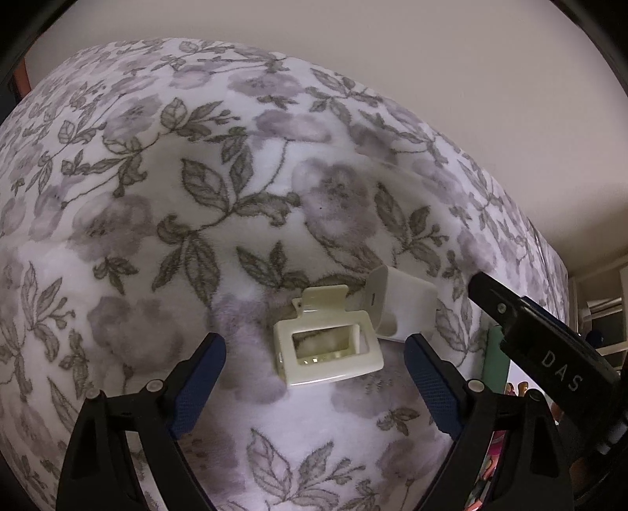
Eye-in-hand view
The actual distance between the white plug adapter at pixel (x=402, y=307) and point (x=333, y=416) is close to 0.077 metres.
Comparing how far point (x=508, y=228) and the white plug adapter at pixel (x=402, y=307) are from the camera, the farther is point (x=508, y=228).
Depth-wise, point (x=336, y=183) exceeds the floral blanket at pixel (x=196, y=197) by 0.032 metres.
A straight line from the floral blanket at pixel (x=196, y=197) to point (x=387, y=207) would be 0.140 metres long.
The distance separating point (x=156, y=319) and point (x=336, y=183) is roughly 0.152 metres.
